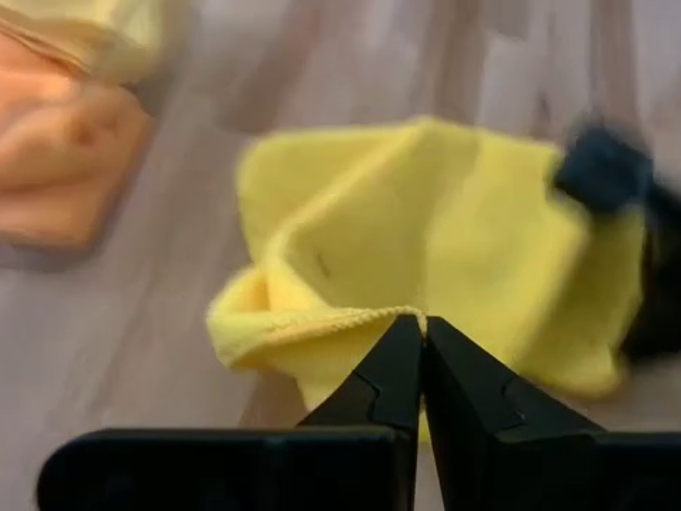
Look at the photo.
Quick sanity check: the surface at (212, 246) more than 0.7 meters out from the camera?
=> no
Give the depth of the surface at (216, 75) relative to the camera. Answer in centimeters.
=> Approximately 32.7 centimeters.
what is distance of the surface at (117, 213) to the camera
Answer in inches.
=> Roughly 10.8 inches.
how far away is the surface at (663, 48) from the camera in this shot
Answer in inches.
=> Roughly 15.3 inches.
